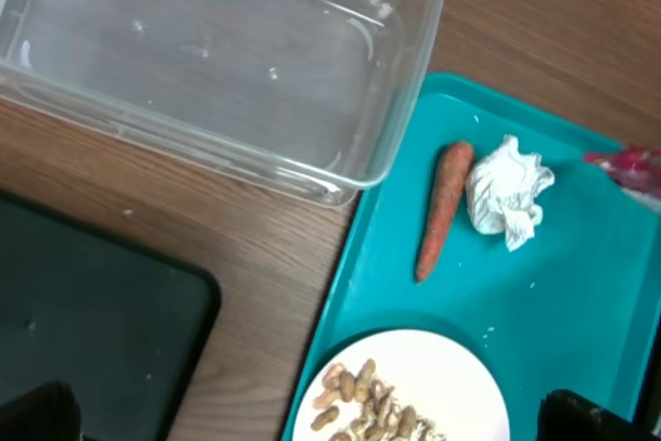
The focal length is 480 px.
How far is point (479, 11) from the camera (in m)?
0.45
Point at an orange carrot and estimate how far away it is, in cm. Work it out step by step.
Position in the image: (459, 153)
Endpoints: (421, 281), (461, 141)
Span in the image = √((461 - 421)² + (281 - 141)²) = 146 px
Actual span ≈ 12.4 cm
Distance = focal length × actual span / span in the image = 480 × 12.4 / 146 = 40.8 cm
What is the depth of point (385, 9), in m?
0.42
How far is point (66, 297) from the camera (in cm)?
38.2
